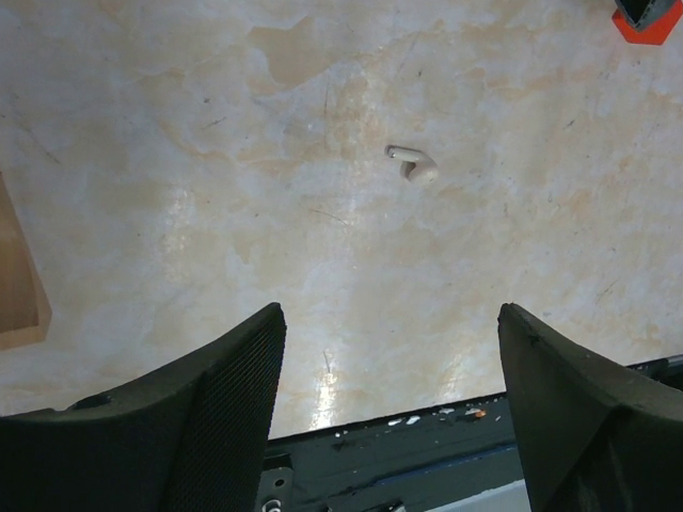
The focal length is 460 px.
Subtracting the depth of point column 143, row 132 from that of point column 370, row 173 gives 4.5 cm.
Point column 249, row 190 has a depth from the camera of 24.2 cm.
How much farther point column 642, row 290 is than point column 541, row 168 from the camera: 10.5 cm.
Point column 24, row 479 appears at a camera distance of 5.1 cm.
The distance between the lens and point column 28, row 277 is 21.7 cm.
